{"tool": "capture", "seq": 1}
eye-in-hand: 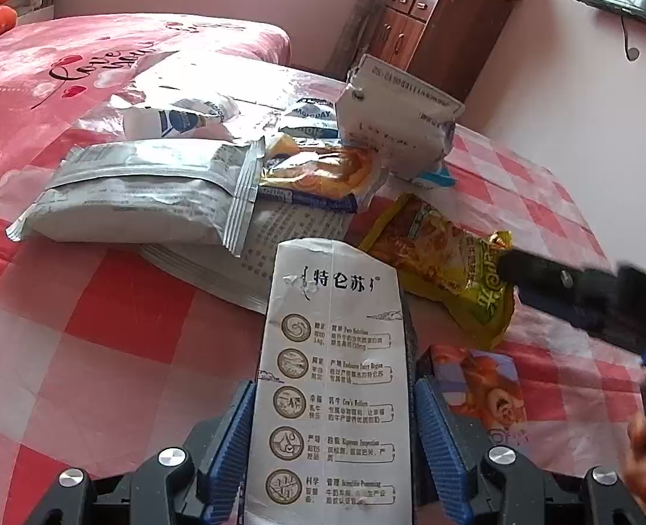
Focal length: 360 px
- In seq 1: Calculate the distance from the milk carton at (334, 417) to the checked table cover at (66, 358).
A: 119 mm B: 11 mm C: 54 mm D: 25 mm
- A: 119 mm
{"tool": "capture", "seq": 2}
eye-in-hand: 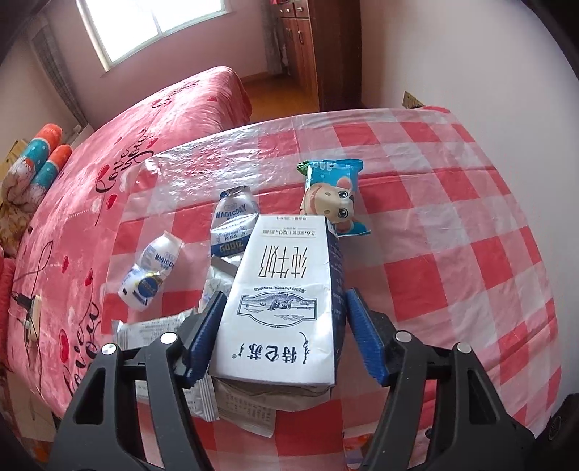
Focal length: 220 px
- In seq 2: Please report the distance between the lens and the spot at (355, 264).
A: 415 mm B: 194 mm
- B: 194 mm
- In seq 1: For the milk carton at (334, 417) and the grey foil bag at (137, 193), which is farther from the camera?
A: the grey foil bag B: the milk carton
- A: the grey foil bag
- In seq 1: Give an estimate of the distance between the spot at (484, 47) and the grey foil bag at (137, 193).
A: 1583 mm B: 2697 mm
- A: 1583 mm
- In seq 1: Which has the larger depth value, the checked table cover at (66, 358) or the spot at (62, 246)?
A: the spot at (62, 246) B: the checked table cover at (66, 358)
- A: the spot at (62, 246)
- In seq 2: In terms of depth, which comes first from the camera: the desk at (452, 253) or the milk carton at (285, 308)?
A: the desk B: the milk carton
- B: the milk carton
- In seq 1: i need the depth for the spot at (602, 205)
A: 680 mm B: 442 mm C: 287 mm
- A: 680 mm
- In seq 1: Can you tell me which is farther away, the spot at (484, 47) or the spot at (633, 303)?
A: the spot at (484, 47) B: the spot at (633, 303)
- A: the spot at (484, 47)
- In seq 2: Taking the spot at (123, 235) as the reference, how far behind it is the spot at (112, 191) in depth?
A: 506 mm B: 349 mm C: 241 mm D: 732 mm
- C: 241 mm
